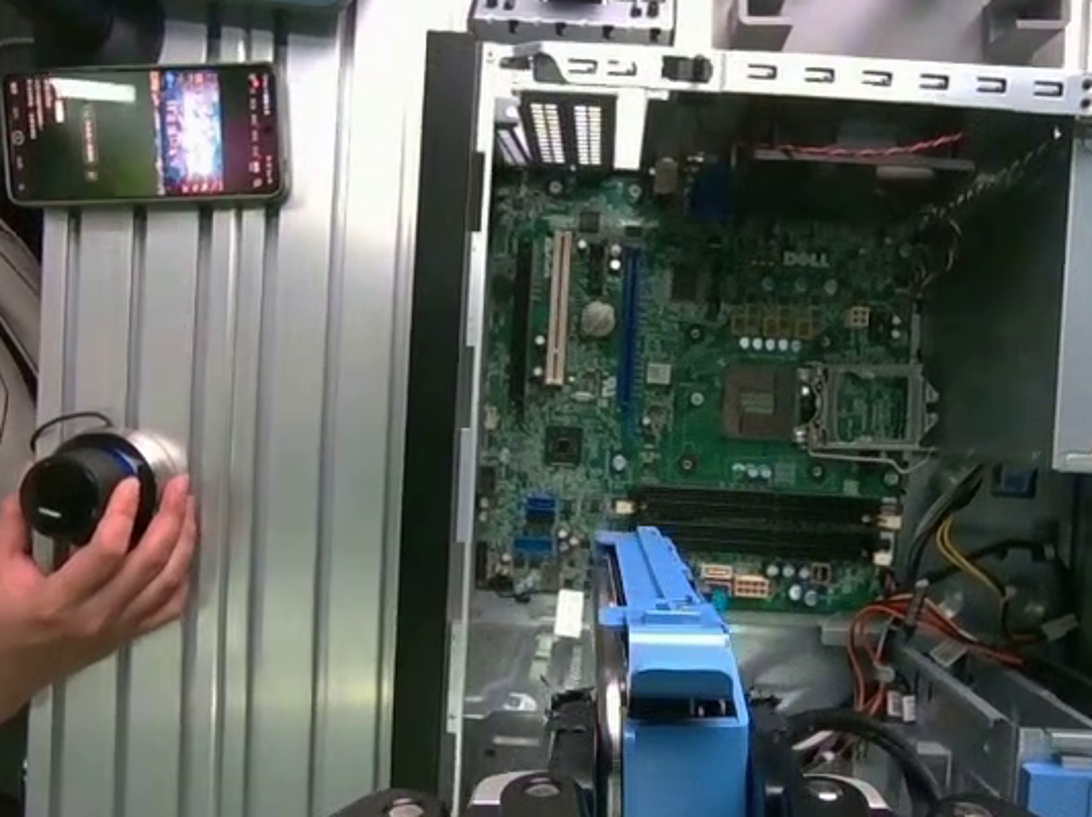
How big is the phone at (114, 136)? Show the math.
Real span ~ 16.6 cm
Edge pixels: (3, 139), (285, 133)
Span in pixels = sqrt((285 - 3)**2 + (139 - 133)**2) = 282 px
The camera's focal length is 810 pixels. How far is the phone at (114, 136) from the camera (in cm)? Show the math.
Depth = focal length * real span / span in pixels = 810 * 16.6 / 282 = 47.7 cm
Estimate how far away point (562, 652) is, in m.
0.425
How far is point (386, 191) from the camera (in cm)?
47.9
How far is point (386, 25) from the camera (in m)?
0.478
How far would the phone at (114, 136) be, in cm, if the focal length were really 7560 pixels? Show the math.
Depth = focal length * real span / span in pixels = 7560 * 16.6 / 282 = 445.0 cm
